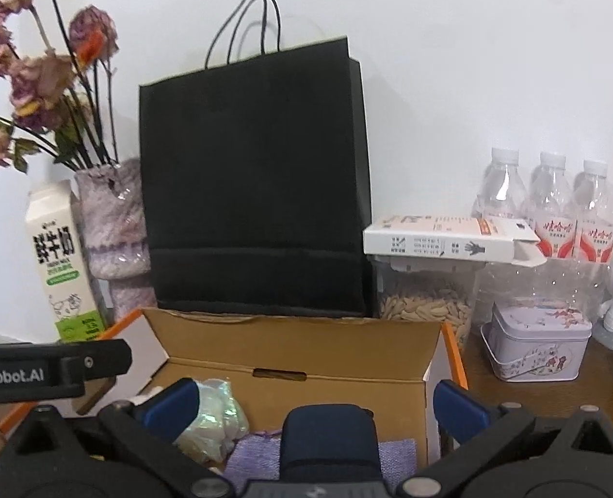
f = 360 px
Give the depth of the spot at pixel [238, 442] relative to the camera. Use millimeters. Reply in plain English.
Relative to the camera, the spot at pixel [238, 442] sits at a depth of 254 mm.
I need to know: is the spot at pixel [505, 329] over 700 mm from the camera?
No
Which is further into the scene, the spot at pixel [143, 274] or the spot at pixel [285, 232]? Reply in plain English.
Checking the spot at pixel [143, 274] against the spot at pixel [285, 232], the farther from the camera turns out to be the spot at pixel [143, 274].
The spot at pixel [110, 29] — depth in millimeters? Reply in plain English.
Seen from the camera, the spot at pixel [110, 29] lies at a depth of 282 mm.
